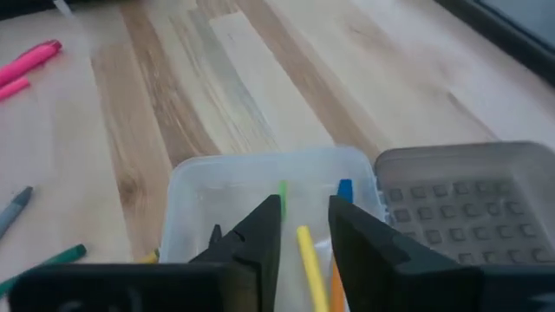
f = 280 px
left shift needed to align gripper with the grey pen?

yes

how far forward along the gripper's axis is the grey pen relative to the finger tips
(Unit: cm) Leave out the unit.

8.9

